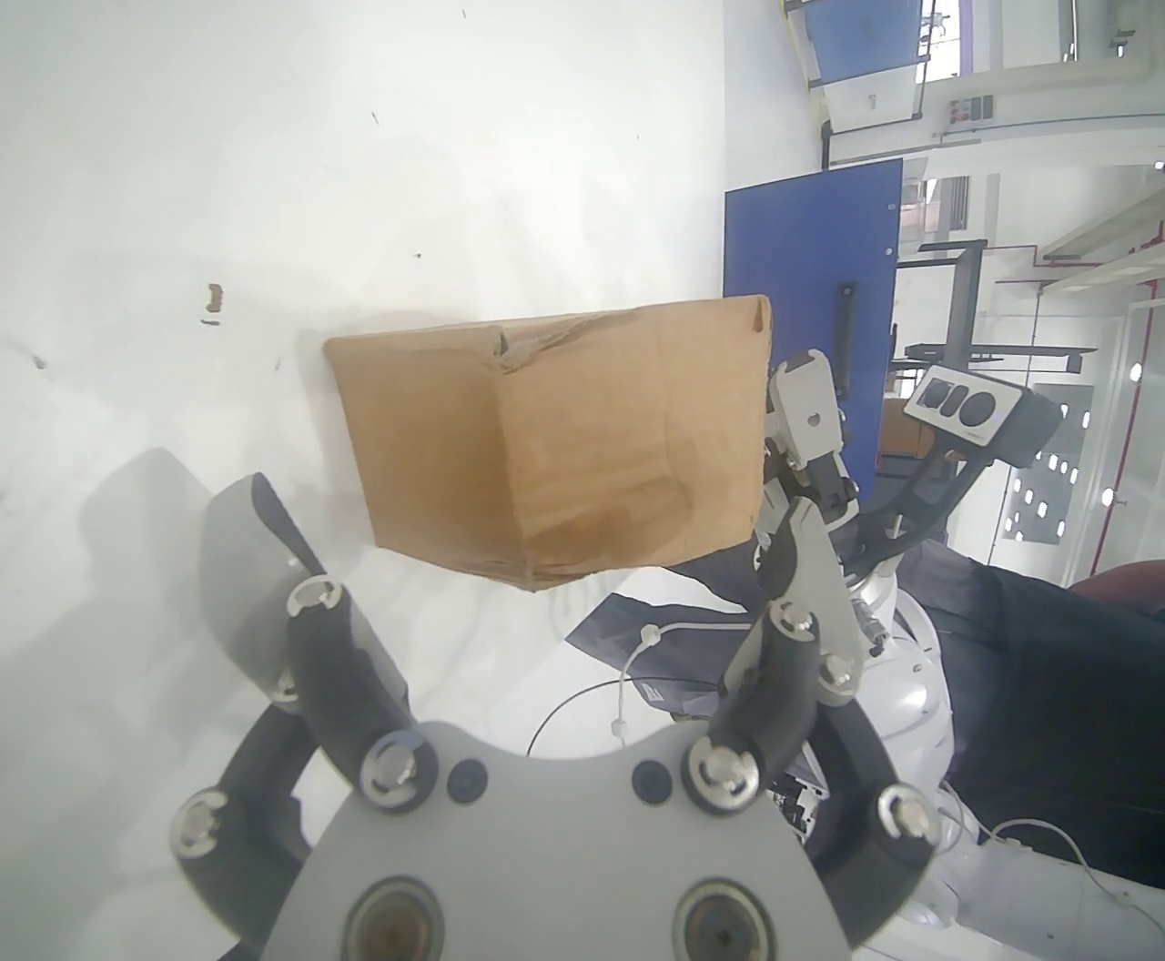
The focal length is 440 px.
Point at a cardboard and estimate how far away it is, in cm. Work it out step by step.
Pixel: (543, 451)
Opposite edges: (546, 319), (572, 579)
Span in the image = √((572 − 546)² + (579 − 319)²) = 261 px
Actual span ≈ 7.1 cm
Distance from the camera = focal length × actual span / span in the image = 440 × 7.1 / 261 = 12.0 cm
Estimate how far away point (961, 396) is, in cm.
21.9
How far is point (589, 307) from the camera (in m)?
0.286
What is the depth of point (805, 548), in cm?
10.4
